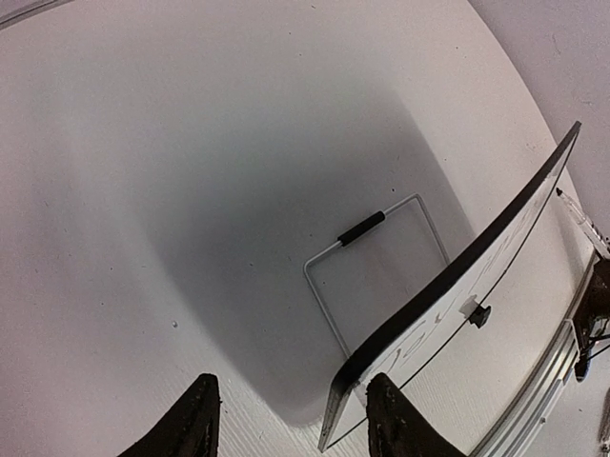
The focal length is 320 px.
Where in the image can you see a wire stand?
[362, 228]

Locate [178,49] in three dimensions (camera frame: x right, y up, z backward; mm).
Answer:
(-119, 175, -280)

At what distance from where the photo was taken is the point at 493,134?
0.429m

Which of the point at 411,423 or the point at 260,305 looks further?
the point at 260,305

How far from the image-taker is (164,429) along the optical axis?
6.0 cm

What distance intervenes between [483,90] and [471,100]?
6.0 cm

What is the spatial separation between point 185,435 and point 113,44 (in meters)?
0.342

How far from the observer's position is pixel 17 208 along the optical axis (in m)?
0.200

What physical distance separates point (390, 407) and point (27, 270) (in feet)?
0.879

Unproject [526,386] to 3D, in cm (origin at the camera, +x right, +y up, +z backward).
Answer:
(33.6, -23.9, -34.9)

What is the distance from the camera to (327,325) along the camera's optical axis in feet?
0.891

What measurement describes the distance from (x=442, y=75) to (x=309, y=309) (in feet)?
1.268

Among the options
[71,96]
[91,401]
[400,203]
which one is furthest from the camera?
[400,203]

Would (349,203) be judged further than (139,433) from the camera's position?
Yes

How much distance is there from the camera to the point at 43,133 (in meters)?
0.218

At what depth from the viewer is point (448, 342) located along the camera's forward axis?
309 millimetres

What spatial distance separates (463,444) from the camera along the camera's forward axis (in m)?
0.294

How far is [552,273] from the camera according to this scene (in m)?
0.423
